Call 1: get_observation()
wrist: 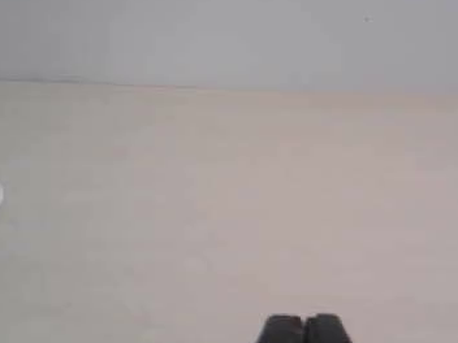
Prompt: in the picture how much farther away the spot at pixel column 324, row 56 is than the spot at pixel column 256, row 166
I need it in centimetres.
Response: 11.1 cm more distance.

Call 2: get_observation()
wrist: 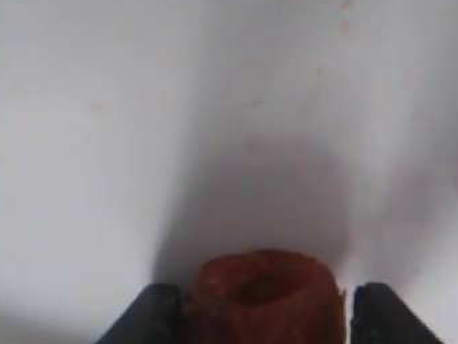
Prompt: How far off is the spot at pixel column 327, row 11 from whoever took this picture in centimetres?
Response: I'd say 11.5 cm.

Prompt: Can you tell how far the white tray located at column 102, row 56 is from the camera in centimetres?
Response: 11.4 cm or so.

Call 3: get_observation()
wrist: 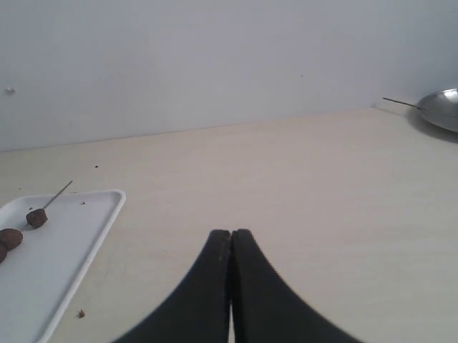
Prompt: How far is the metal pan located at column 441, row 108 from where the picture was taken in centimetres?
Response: Its depth is about 60.2 cm.

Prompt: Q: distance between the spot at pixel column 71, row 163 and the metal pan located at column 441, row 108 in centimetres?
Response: Best guess: 64.6 cm.

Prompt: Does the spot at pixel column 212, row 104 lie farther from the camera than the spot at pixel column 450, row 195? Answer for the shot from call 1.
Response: yes

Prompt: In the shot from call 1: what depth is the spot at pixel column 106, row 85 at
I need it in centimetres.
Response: That's 68.2 cm.

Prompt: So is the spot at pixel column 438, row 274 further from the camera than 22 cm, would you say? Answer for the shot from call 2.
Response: no

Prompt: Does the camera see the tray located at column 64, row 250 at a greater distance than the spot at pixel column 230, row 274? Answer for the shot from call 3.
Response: yes

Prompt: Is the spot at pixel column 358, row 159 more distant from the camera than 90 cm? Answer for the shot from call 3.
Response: no

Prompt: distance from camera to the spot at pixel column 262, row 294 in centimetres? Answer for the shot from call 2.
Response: I'd say 11.2 cm.

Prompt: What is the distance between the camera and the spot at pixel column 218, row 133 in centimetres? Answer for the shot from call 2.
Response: The depth is 11.9 cm.

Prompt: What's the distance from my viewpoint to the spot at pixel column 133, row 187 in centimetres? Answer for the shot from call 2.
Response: It's roughly 12.0 cm from the lens.

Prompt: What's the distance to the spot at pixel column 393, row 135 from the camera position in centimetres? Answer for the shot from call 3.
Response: The depth is 56.3 cm.

